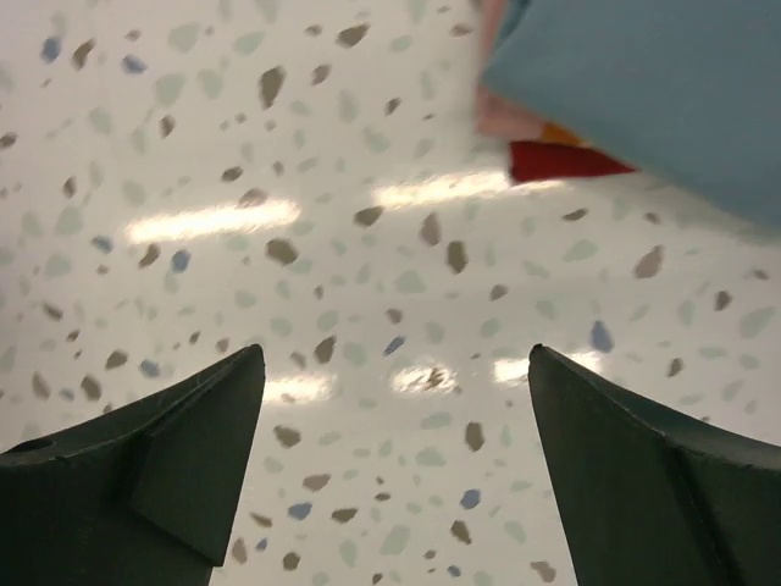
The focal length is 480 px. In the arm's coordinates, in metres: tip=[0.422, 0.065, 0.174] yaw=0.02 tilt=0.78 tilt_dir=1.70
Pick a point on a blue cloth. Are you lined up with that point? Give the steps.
Blue cloth: pixel (668, 84)
Where the gripper would land, going straight down: (427, 303)
Offset right in the image ~ 0.110 m
Offset up in the image ~ 0.106 m
Image right, in the arm's axes = (cos(yaw), sin(yaw)) = (cos(0.02), sin(0.02)) = (1.000, 0.020)
Image up, in the arm's axes = (-sin(yaw), cos(yaw)) = (-0.020, 1.000)
Move = offset right * image right + offset up * image up = 0.110 * (1.000, 0.020) + 0.106 * (-0.020, 1.000) = (0.108, 0.108) m
New position = tip + move = (0.422, 0.065) + (0.108, 0.108) = (0.530, 0.173) m
Length of the move = sqrt(0.108**2 + 0.108**2) = 0.153 m
Lined up (within 0.02 m)? 0.153 >= 0.02, so no
